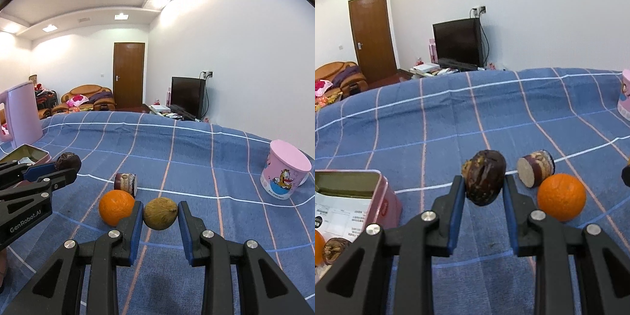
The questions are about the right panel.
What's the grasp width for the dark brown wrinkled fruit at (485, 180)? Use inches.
1.0
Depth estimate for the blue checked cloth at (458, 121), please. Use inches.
11.8
